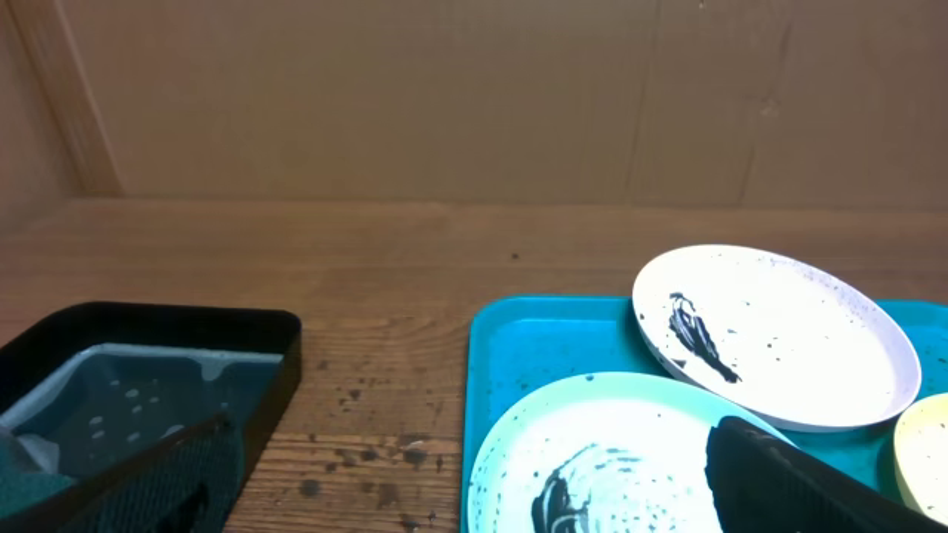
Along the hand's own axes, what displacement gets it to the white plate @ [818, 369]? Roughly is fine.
242 millimeters right, 140 millimeters down, 200 millimeters forward.
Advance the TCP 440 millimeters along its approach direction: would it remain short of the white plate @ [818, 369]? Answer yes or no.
No.
